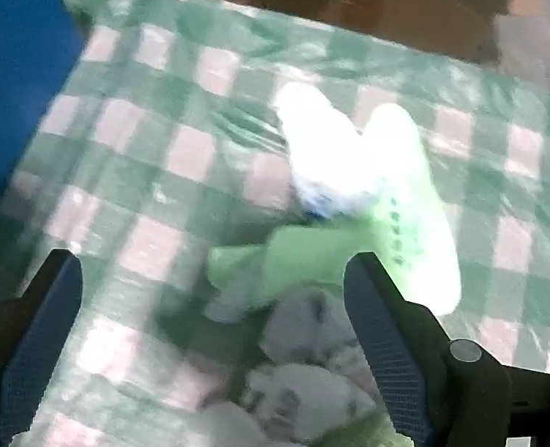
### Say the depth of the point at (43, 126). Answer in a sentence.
The estimated depth of the point at (43, 126) from the camera is 30.3 cm.

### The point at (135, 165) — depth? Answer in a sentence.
The distance from the camera to the point at (135, 165) comes out to 28.9 cm.

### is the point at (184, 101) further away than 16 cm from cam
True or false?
true

